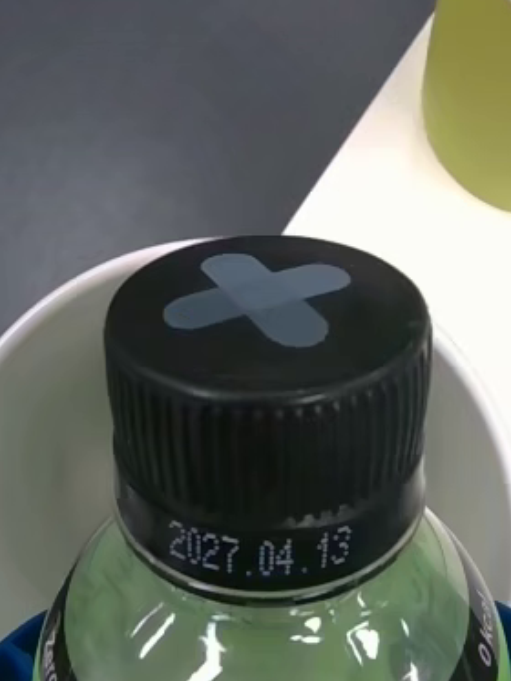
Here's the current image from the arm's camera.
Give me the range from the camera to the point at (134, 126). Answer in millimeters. Roughly 1264 millimeters.
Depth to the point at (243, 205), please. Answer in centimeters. Roughly 123.7 centimeters from the viewpoint.
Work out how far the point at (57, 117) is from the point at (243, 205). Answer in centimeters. ~36.4 centimeters
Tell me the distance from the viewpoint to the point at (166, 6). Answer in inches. Somewhere near 50.3 inches.
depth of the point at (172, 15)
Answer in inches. The camera is 50.2 inches from the point at (172, 15).
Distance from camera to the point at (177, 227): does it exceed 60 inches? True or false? False
